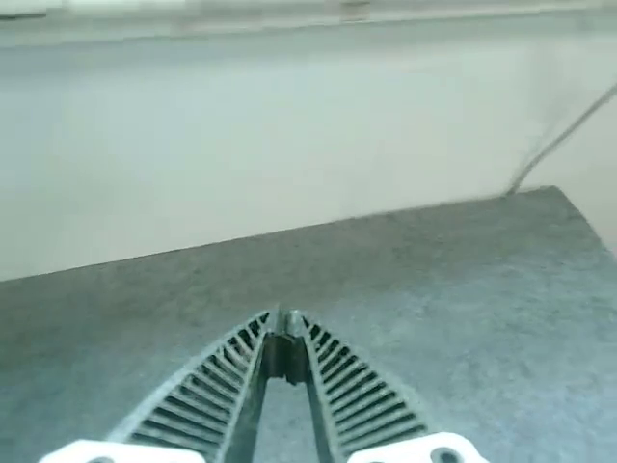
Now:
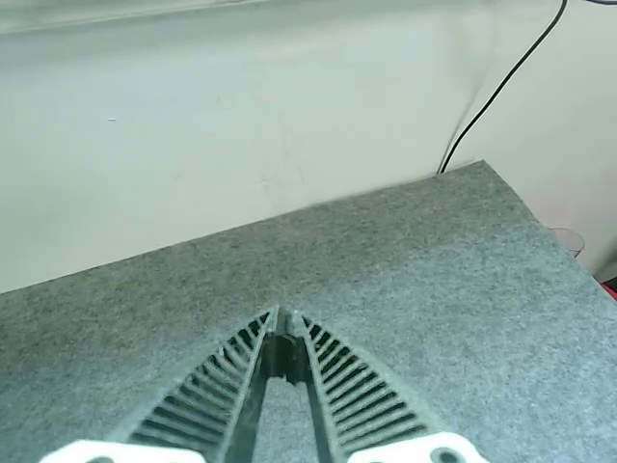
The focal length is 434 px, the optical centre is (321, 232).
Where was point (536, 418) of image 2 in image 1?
[592, 445]
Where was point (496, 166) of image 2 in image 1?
[568, 193]
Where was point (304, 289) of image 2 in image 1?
[366, 292]
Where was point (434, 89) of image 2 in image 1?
[514, 110]
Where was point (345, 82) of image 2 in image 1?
[429, 97]
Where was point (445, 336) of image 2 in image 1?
[505, 353]
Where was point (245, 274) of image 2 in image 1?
[311, 271]
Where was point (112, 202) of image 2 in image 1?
[202, 190]
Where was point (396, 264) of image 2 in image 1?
[458, 279]
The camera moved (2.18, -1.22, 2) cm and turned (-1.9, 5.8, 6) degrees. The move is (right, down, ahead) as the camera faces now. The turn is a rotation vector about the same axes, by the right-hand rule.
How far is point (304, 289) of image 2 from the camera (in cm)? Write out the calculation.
In image 1: (366, 292)
Lens distortion: small
Corrected for the turn = (366, 292) rotated by (1.9, -5.8, -6) degrees = (327, 274)
Parallax in x = 327 - 304 = 23 px
Pixels from centre = 327 - 321 = 6 px
Depth = (focal length * move right - pixels from centre * move ahead) / parallax = (434 * 2.18 - 6 * 2) / 23 = (946.12 - 12) / 23 = 934.12 / 23 = 40.6 cm
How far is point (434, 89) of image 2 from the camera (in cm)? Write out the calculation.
In image 1: (514, 110)
Lens distortion: small
Corrected for the turn = (514, 110) rotated by (1.9, -5.8, -6) degrees = (451, 82)
Parallax in x = 451 - 434 = 17 px
Pixels from centre = 451 - 321 = 130 px
Depth = (focal length * move right - pixels from centre * move ahead) / parallax = (434 * 2.18 - 130 * 2) / 17 = (946.12 - 260) / 17 = 686.12 / 17 = 40.4 cm
